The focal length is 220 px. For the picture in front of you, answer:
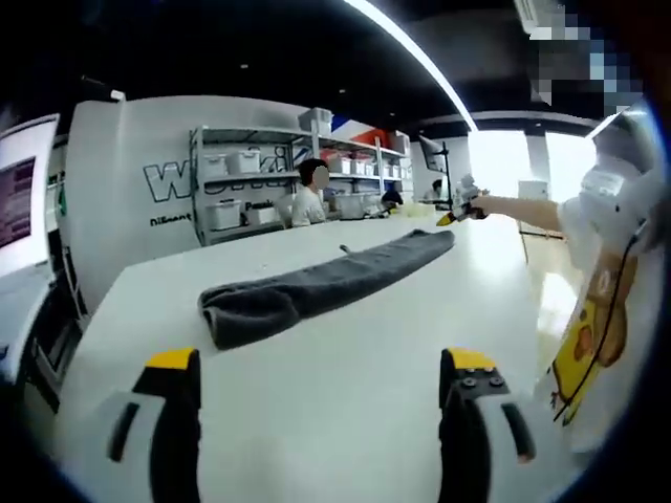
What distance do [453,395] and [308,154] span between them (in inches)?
140.74

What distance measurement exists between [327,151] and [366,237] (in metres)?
3.140

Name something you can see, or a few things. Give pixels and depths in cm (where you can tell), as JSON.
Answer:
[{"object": "long dark grey towel", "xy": [315, 287], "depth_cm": 34.2}, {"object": "white table", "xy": [336, 419], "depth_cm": 14.1}, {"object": "laptop screen", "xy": [21, 199]}]

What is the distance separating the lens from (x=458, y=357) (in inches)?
3.45

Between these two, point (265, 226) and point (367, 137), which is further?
point (367, 137)

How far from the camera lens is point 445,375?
0.281 ft

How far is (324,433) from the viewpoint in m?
0.127

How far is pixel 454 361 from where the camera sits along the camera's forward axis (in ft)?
0.280

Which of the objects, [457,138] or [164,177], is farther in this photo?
[457,138]

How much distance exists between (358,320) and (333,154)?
3.765 meters

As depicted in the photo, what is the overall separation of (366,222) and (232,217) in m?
1.544

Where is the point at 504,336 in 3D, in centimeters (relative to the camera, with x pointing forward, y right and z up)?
(19.7, 21.7, -10.5)

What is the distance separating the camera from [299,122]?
3.067 metres

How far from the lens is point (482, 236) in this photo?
0.783m

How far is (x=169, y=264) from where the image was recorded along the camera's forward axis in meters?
0.699

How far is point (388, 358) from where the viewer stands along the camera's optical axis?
0.211 metres

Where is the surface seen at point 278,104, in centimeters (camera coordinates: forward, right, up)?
(291.4, -84.2, 238.4)

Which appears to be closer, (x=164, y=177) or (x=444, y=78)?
(x=164, y=177)
